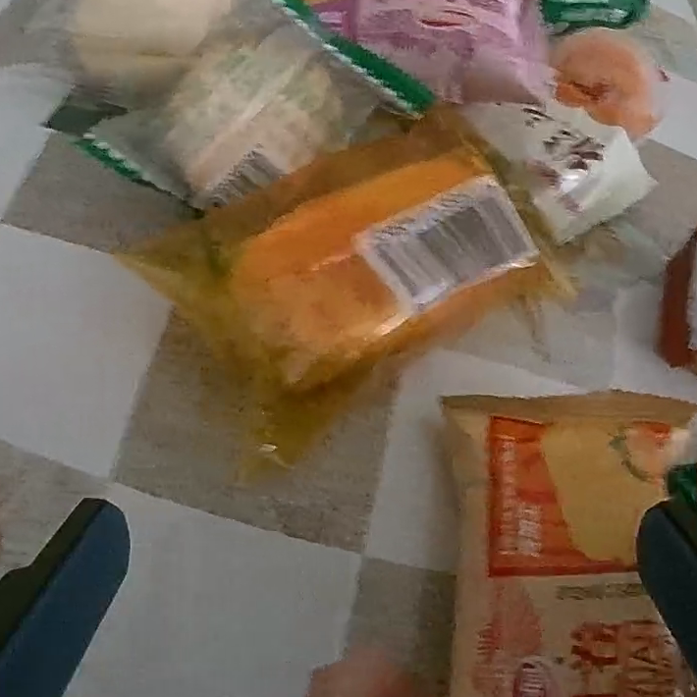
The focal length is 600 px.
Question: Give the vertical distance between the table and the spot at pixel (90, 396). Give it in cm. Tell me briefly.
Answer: Measured up from the table, the spot at pixel (90, 396) is at 0.0cm.

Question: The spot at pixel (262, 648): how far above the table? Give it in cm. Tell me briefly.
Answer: The spot at pixel (262, 648) is 0.0cm above the table.

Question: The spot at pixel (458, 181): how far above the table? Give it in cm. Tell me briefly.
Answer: The spot at pixel (458, 181) is 3.7cm above the table.

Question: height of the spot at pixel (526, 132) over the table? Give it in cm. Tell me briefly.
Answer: Measured up from the table, the spot at pixel (526, 132) is at 1.8cm.

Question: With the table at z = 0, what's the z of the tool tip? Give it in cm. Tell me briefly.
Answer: The fingertips are 2.2cm off the table.

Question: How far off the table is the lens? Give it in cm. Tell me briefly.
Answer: The lens's height over the table is 15.3cm.

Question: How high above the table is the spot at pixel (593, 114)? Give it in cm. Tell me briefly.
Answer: Measured up from the table, the spot at pixel (593, 114) is at 2.1cm.

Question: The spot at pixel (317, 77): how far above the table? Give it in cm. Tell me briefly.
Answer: Relative to the table, the height of the spot at pixel (317, 77) is 3.6cm.

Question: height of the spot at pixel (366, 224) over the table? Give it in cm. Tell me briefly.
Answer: Relative to the table, the height of the spot at pixel (366, 224) is 3.9cm.

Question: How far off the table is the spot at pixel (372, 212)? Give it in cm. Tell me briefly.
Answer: The spot at pixel (372, 212) is 3.8cm above the table.

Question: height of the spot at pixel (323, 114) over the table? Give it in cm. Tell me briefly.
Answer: Relative to the table, the height of the spot at pixel (323, 114) is 3.2cm.

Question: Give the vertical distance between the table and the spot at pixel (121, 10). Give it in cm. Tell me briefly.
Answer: The spot at pixel (121, 10) is 3.6cm above the table.

